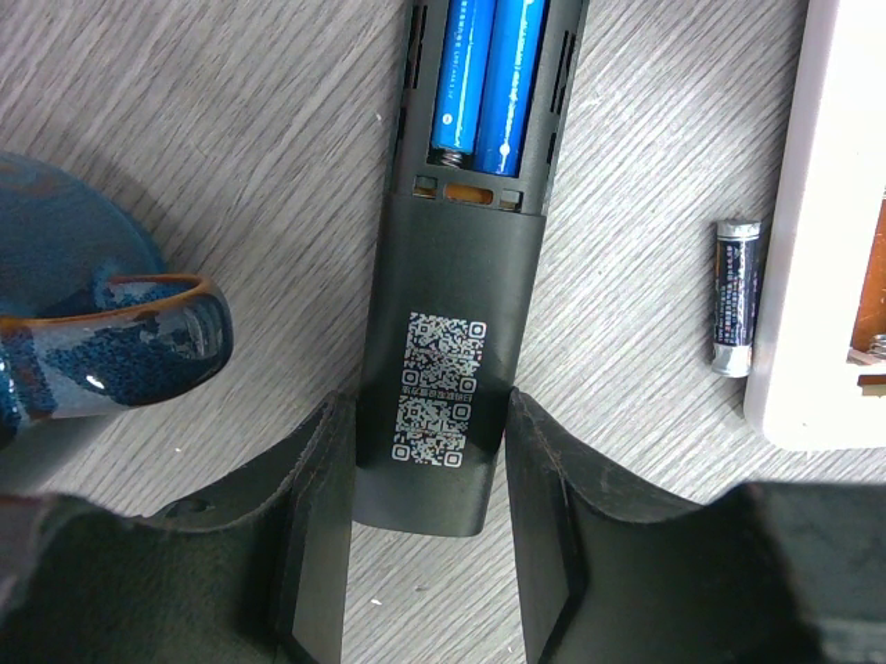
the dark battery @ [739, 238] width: 0.4 inches
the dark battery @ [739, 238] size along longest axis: 1.7 inches
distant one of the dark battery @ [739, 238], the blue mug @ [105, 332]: the dark battery
